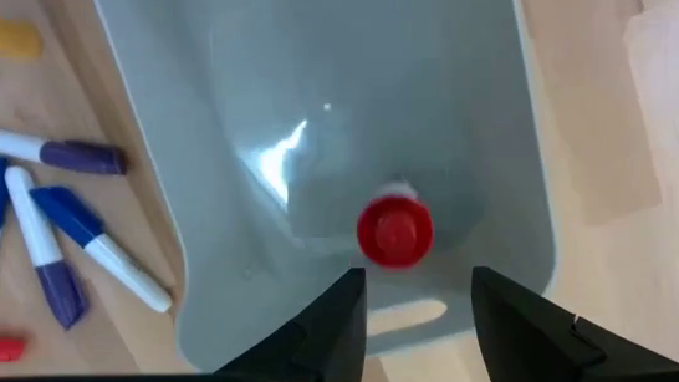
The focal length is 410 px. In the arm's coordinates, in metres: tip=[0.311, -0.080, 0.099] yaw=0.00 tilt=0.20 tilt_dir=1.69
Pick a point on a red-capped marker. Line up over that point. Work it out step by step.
Red-capped marker: pixel (394, 232)
Going straight down, the gripper lands at: (414, 224)
Offset right in the picture ≈ -0.009 m
Offset up in the picture ≈ 0.019 m
Picture right, in the arm's axes = (cos(yaw), sin(yaw)) = (cos(0.00), sin(0.00)) = (1.000, 0.000)
Picture up, in the arm's axes = (-sin(yaw), cos(yaw)) = (0.000, 1.000)
Move = offset right × picture right + offset up × picture up = -0.009 × (1.000, 0.000) + 0.019 × (0.000, 1.000) = (-0.009, 0.019) m
Goal = tip + move = (0.311, -0.080) + (-0.009, 0.019) = (0.302, -0.061) m
Distance to move = √((-0.009)² + 0.019²) = 0.021 m
Already lined up (within 0.02 m)? 0.021 ≥ 0.02, so no
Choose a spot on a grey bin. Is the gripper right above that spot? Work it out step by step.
Grey bin: pixel (491, 148)
Going straight down, the gripper lands at: (414, 224)
Offset right in the picture ≈ 0.033 m
Offset up in the picture ≈ 0.039 m
Picture right, in the arm's axes = (cos(yaw), sin(yaw)) = (cos(0.00), sin(0.00)) = (1.000, 0.000)
Picture up, in the arm's axes = (-sin(yaw), cos(yaw)) = (0.000, 1.000)
Move = offset right × picture right + offset up × picture up = 0.033 × (1.000, 0.000) + 0.039 × (0.000, 1.000) = (0.033, 0.039) m
Goal = tip + move = (0.311, -0.080) + (0.033, 0.039) = (0.344, -0.041) m
Distance to move = √(0.033² + 0.039²) = 0.051 m
Lined up (within 0.02 m)? 0.051 ≥ 0.02, so no
